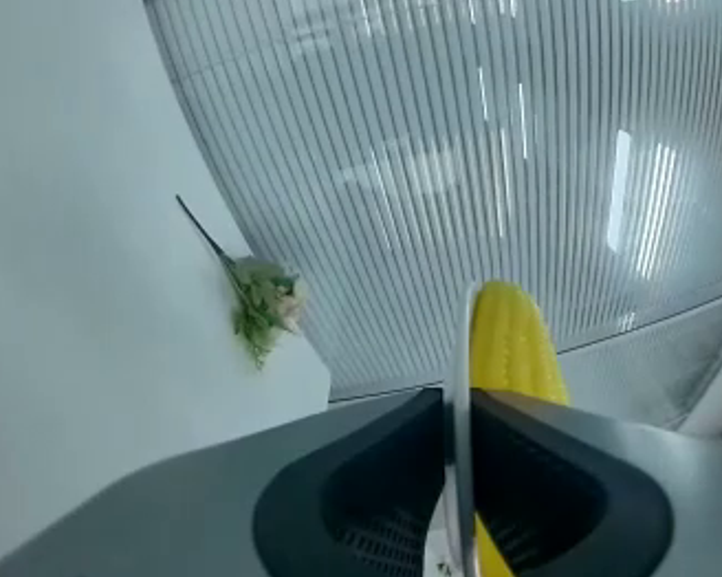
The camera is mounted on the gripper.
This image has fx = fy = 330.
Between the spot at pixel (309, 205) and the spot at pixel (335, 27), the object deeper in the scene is the spot at pixel (309, 205).
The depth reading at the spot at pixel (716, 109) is 374 millimeters.
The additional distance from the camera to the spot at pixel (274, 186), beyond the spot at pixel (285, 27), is 182 millimeters.
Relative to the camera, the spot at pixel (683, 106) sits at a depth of 393 millimeters.
